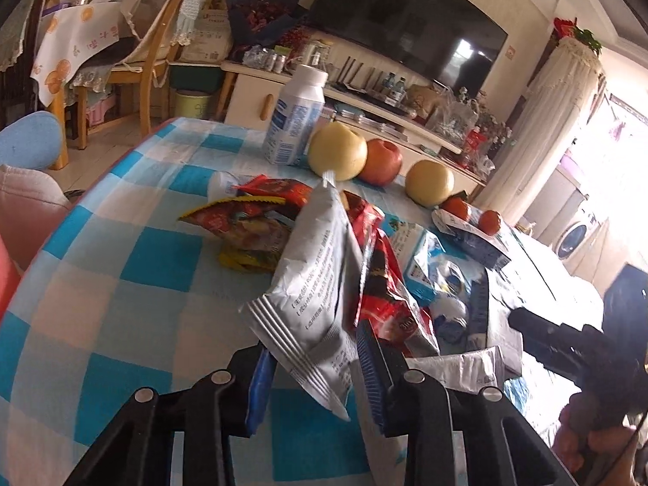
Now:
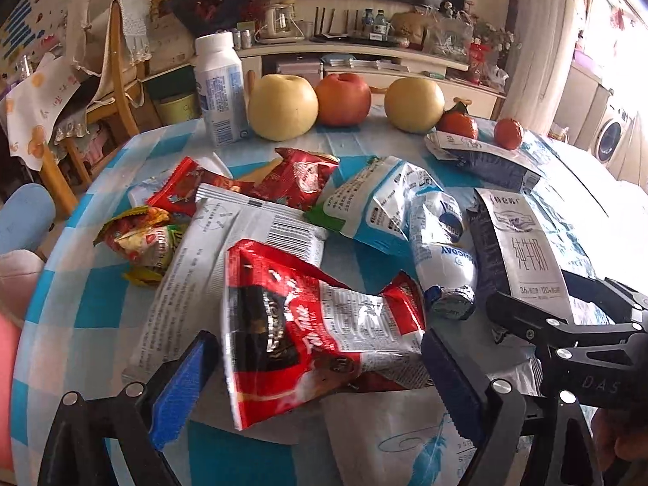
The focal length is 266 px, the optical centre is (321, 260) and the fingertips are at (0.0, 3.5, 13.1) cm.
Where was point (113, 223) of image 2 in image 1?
[230, 202]
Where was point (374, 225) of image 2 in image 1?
[414, 278]
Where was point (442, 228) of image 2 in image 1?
[448, 284]
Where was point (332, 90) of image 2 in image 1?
[377, 153]
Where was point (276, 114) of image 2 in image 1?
[338, 158]
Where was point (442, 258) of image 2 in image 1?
[447, 299]
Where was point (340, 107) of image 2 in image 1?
[380, 170]
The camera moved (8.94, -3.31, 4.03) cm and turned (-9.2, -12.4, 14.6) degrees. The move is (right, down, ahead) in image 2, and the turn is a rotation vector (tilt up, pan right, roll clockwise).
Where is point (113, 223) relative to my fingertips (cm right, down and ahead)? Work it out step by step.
Same point in image 1: (230, 202)
Lens distortion: too large to triangulate
Depth by eye ≈ 13.1 cm
Right of the camera ≈ -13.5 cm
Down from the camera ≈ -2.4 cm
From the fingertips = (right, down, depth) - fingertips = (-13.5, -2.4, 13.1) - (0.0, 3.5, 13.1) = (-13.5, -5.9, 0.0) cm
Would the fingertips close on that exact spot? no
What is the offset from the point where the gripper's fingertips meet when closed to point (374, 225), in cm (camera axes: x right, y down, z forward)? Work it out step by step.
Same point in image 1: (414, 278)
Lens distortion: small
With the camera's turn undone = (414, 278) rotated by (9.2, 12.4, -14.6) degrees = (482, 200)
Disparity in x = 482 - 374 = 108 px
Pixels from centre = 482 - 321 = 161 px
Depth = (focal length · move right - pixels from centre · move ahead) / disparity = (266 · 8.94 - 161 · 4.03) / 108 = (2378.04 - 648.83) / 108 = 1729.21 / 108 = 16.0 cm
Right of the camera = (x - centre x) · depth / focal length = (374 - 321) · 16.0 / 266 = 3.2 cm
Down from the camera = (y - centre y) · depth / focal length = (225 - 260) · 16.0 / 266 = -2.1 cm
From the fingertips = (right, down, depth) - fingertips = (3.2, -2.1, 16.0) - (0.0, 3.5, 13.1) = (3.2, -5.6, 2.9) cm
Would the fingertips close on that exact spot? no
